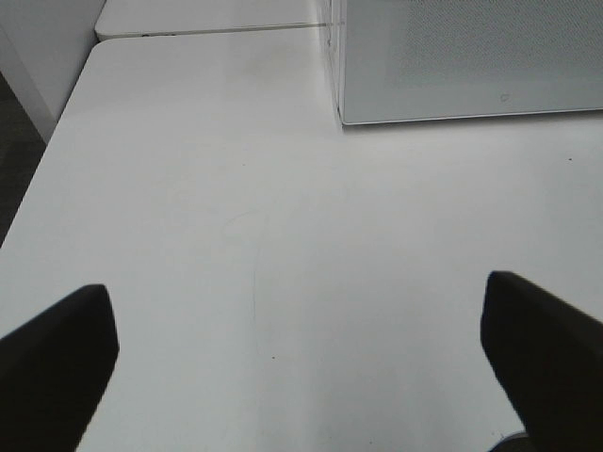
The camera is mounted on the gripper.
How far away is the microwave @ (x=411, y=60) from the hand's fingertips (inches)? 16in.
